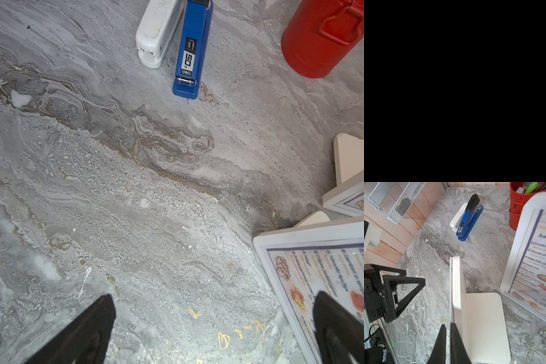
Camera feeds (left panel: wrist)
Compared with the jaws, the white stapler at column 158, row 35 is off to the left.
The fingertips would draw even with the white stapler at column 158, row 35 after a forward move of 0.215 m.
